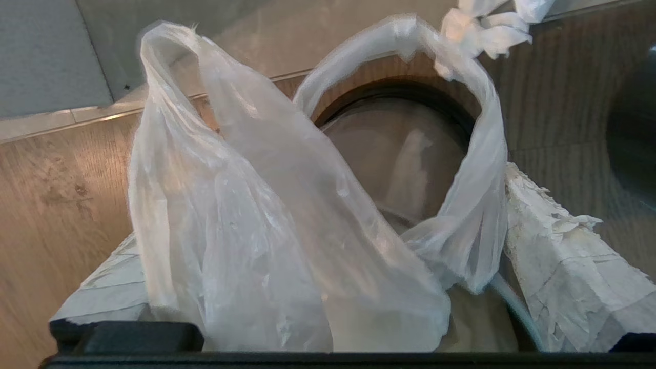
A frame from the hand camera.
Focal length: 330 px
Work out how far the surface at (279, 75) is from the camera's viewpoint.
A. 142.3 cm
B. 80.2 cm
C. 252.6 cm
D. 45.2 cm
D.
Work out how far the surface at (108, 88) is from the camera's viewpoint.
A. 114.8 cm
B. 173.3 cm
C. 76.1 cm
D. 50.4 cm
D.
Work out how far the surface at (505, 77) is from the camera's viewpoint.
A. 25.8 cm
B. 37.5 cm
B.
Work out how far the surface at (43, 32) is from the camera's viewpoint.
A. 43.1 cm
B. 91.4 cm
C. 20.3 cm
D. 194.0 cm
A.
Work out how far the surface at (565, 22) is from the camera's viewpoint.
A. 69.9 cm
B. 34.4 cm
B.
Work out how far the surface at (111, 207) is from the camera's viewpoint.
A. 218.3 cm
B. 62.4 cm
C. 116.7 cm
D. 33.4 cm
B.
